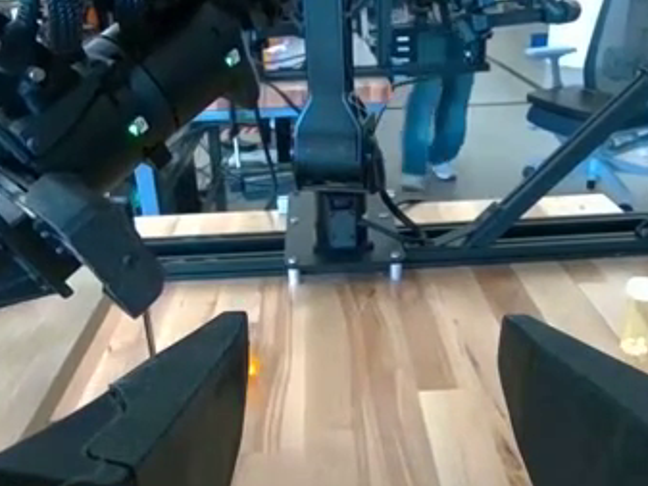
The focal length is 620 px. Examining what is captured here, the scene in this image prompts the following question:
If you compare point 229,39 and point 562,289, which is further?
point 562,289

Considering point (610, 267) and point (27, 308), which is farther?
point (610, 267)

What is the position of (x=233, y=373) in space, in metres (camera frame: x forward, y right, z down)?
(0.091, -0.013, 0.019)

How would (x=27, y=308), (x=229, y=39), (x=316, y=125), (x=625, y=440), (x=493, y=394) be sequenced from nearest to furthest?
(x=625, y=440)
(x=229, y=39)
(x=27, y=308)
(x=493, y=394)
(x=316, y=125)

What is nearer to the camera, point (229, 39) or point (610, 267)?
point (229, 39)

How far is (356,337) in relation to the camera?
56.5 centimetres

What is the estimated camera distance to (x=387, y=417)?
1.533ft

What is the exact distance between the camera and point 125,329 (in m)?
0.597

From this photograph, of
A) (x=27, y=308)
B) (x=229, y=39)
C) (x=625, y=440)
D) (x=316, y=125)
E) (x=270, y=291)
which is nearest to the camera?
(x=625, y=440)

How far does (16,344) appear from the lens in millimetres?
311

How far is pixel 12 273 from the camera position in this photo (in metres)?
0.262

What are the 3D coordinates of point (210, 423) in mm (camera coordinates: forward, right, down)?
(81, -15, 23)

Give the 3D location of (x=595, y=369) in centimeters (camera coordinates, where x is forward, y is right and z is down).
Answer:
(8.2, 3.6, 1.7)

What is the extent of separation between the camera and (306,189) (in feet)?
2.141

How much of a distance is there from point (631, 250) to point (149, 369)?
0.700 m

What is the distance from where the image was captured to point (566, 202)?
79.3cm

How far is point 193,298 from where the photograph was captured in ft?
2.101

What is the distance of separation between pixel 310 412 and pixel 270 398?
37 millimetres

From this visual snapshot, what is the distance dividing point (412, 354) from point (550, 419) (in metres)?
0.456

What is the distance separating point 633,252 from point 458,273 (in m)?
0.199

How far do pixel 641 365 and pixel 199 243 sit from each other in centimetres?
47.0

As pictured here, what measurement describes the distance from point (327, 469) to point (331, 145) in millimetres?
313

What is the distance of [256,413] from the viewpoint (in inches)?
18.84
